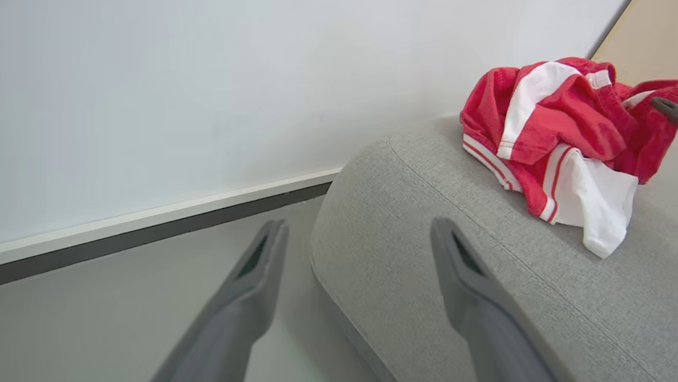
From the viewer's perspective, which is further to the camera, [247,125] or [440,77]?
[440,77]

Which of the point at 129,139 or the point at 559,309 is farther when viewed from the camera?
the point at 129,139

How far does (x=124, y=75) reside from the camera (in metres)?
0.42

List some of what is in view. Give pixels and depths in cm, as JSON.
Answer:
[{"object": "clothing", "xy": [560, 134], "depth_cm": 34.5}]

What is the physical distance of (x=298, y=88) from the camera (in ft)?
1.97

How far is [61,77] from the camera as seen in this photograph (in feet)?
1.26

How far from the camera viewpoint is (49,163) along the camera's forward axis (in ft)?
1.41

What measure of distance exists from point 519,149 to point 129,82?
0.45m

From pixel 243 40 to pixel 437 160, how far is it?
1.009 feet

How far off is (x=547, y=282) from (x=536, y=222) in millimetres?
63

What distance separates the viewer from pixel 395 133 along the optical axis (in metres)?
0.45

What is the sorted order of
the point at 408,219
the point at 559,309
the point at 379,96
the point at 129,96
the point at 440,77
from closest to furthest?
1. the point at 559,309
2. the point at 408,219
3. the point at 129,96
4. the point at 379,96
5. the point at 440,77

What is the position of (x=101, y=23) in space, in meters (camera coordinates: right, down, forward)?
(-0.251, -0.177, 0.377)

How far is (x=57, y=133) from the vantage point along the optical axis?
0.42m

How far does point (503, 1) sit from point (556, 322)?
0.78m

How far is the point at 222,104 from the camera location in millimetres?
530

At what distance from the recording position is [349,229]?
0.45 metres

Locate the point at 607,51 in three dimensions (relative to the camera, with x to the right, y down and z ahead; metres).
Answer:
(1.050, -0.547, 1.334)
